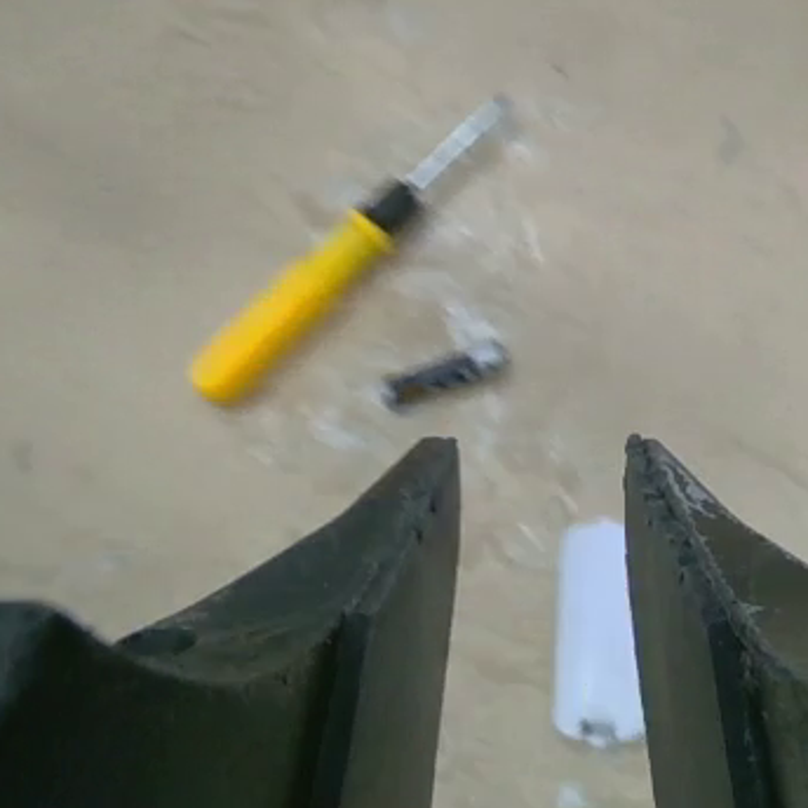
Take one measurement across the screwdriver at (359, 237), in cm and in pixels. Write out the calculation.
Actual size ≈ 14.8 cm
Opposite edges: (202, 395), (499, 97)
Size in the image = sqrt((499 - 202)^2 + (395 - 97)^2) = 421 px
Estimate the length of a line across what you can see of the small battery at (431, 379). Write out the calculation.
Actual size ≈ 4.3 cm
Opposite edges: (383, 398), (506, 352)
Size in the image = sqrt((506 - 383)^2 + (398 - 352)^2) = 131 px
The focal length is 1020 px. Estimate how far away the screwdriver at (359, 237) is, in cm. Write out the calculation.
Distance from the camera = focal length * actual size / size in the image = 1020 * 14.8 / 421 = 35.9 cm
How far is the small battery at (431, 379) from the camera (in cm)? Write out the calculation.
Distance from the camera = focal length * actual size / size in the image = 1020 * 4.3 / 131 = 33.5 cm
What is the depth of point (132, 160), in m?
0.396
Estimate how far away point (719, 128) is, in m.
0.354
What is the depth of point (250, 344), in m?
0.339
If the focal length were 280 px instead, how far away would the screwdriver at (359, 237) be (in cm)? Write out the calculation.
Distance from the camera = focal length * actual size / size in the image = 280 * 14.8 / 421 = 9.8 cm
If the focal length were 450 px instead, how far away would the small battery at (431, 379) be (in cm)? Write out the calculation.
Distance from the camera = focal length * actual size / size in the image = 450 * 4.3 / 131 = 14.8 cm
